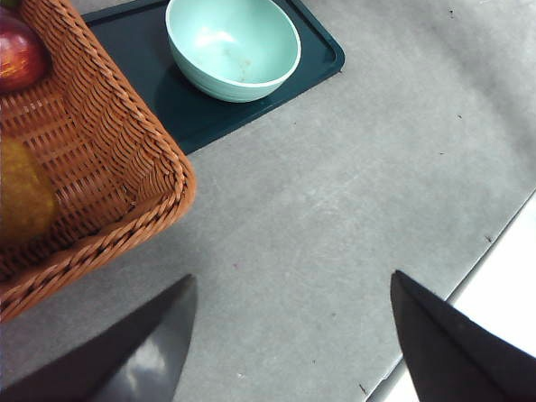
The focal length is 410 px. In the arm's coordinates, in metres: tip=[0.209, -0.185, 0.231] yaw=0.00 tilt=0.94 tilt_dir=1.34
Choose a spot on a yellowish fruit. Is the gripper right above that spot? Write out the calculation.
Yellowish fruit: at (21, 196)
Going straight down, the gripper lands at: (210, 372)
Error right in the image ≈ -0.131 m
Error up in the image ≈ 0.086 m
Image right, in the arm's axes = (cos(yaw), sin(yaw)) = (cos(0.00), sin(0.00)) = (1.000, 0.000)
Image up, in the arm's axes = (-sin(yaw), cos(yaw)) = (0.000, 1.000)
Move = error right × image right + error up × image up = -0.131 × (1.000, 0.000) + 0.086 × (0.000, 1.000) = (-0.131, 0.086) m
Target = tip + move = (0.209, -0.185) + (-0.131, 0.086) = (0.078, -0.099) m
Distance to move = √((-0.131)² + 0.086²) = 0.157 m
Lined up (within 0.02 m)? 0.157 ≥ 0.02, so no
